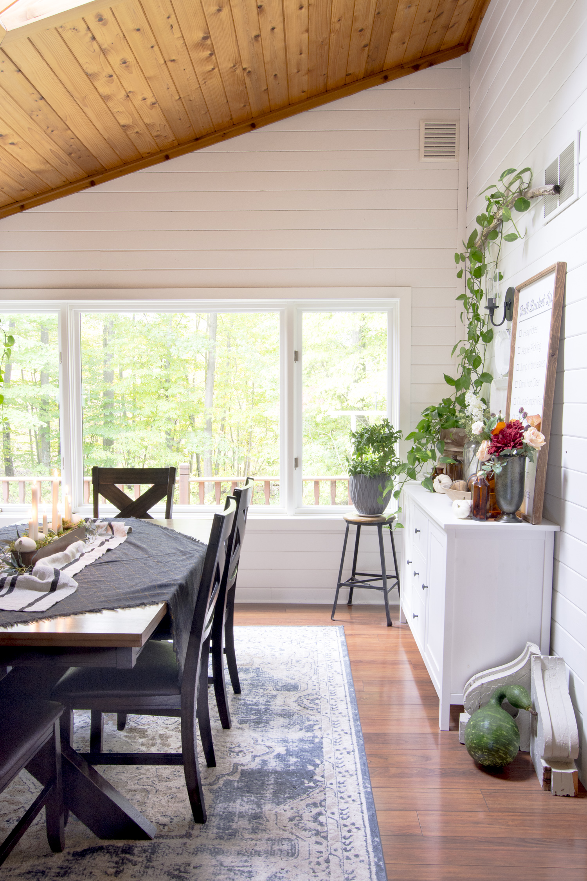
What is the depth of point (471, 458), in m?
3.32
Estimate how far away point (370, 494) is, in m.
3.52
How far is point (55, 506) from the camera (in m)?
2.11
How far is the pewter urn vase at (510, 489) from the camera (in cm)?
233.0
